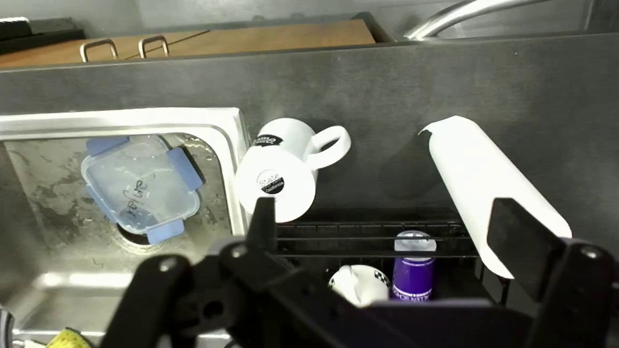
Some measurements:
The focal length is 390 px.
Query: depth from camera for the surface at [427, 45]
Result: Close to 43.6 centimetres.
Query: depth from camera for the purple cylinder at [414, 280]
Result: Close to 45.9 centimetres.
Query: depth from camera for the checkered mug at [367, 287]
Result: Close to 47.6 centimetres.
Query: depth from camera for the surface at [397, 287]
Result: Close to 47.7 centimetres.
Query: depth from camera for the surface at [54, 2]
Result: Close to 131.0 centimetres.
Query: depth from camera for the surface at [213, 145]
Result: Close to 50.4 centimetres.
